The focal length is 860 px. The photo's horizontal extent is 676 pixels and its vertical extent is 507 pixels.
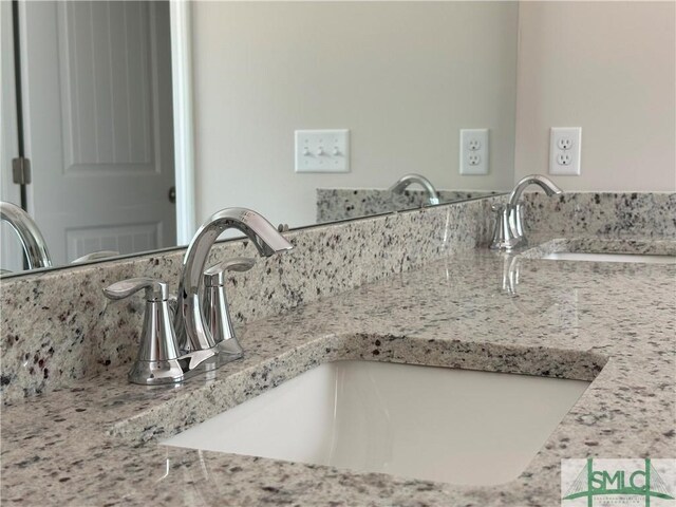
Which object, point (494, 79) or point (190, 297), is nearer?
point (190, 297)

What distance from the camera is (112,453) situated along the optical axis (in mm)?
645

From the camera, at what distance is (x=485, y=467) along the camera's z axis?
950 mm

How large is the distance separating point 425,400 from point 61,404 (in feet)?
1.44

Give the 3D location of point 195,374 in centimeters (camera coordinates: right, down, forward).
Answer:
(-14, 12, 84)

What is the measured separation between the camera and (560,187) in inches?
90.4

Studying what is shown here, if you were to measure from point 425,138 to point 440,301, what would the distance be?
22.1 inches

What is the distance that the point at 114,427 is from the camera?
697mm

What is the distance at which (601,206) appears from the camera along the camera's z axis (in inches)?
88.1

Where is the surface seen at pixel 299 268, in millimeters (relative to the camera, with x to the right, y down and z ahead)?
(-55, 22, 1222)

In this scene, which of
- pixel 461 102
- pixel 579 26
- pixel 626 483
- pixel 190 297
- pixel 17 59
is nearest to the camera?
pixel 626 483

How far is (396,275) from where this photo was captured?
5.06ft

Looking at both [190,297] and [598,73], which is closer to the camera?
[190,297]

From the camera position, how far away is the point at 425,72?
176cm

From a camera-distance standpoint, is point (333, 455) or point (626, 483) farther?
point (333, 455)

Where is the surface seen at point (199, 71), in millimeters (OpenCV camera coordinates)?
(-162, -212, 1005)

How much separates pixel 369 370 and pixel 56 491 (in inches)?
20.6

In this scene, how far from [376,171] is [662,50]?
1029 millimetres

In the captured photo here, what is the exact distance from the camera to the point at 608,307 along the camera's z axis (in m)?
1.21

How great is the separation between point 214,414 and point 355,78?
2.80 ft

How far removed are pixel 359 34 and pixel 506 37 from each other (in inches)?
30.0

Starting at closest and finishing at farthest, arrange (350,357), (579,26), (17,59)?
(17,59)
(350,357)
(579,26)

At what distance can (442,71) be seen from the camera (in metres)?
1.83
